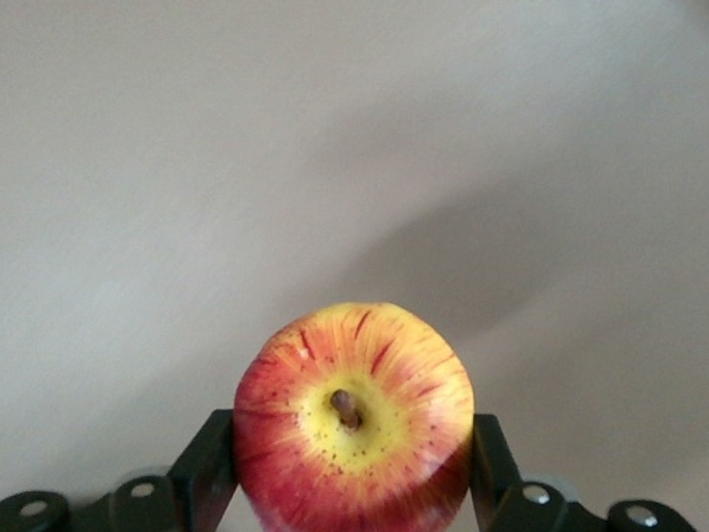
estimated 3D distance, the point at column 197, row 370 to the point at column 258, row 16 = 19.8 cm.
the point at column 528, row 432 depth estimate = 32.7 cm.
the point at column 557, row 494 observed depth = 11.2 cm.
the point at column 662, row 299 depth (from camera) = 32.4 cm.
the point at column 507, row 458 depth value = 13.0 cm.
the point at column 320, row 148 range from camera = 30.1 cm.
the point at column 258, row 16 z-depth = 29.1 cm.
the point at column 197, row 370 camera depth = 31.0 cm.
